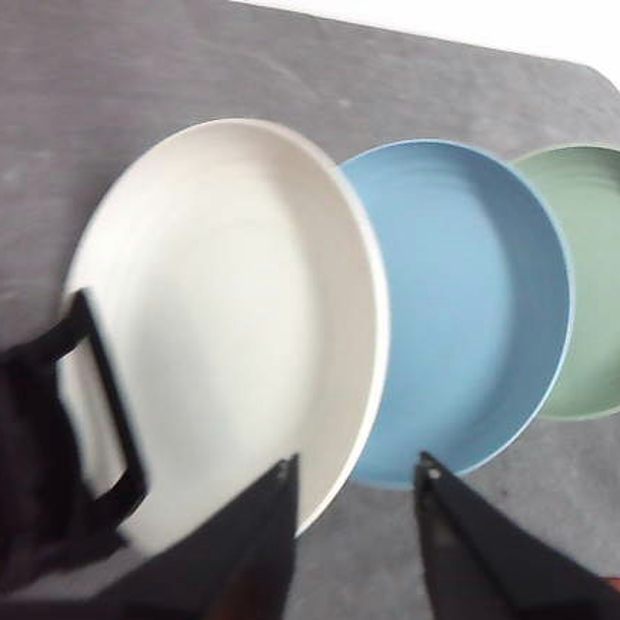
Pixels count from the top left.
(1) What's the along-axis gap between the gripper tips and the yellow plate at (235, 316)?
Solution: about 19.4cm
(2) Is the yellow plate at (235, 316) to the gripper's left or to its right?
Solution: left
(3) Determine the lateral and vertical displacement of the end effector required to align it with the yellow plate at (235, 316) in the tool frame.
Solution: left 6.1cm; down 2.7cm
